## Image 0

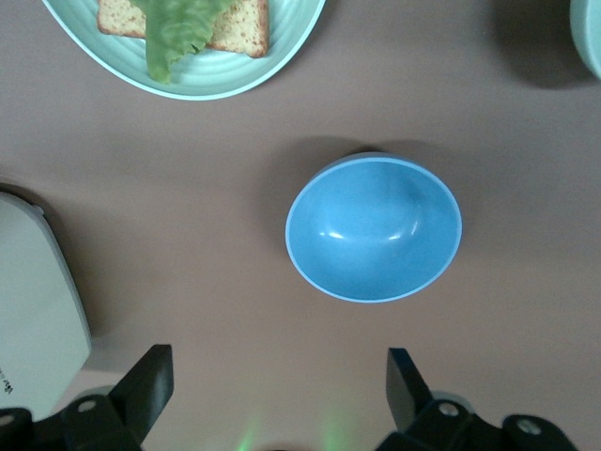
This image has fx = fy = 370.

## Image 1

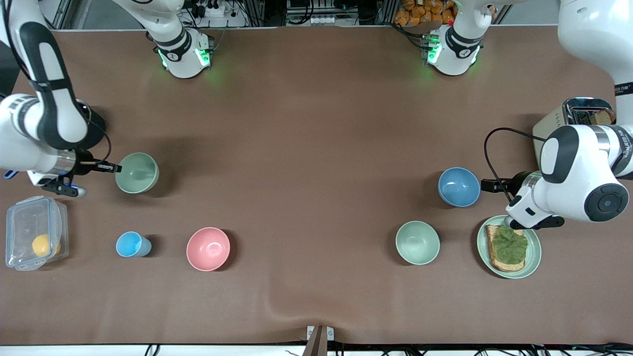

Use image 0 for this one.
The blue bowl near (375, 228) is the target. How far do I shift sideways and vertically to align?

right 0.075 m, up 0.048 m

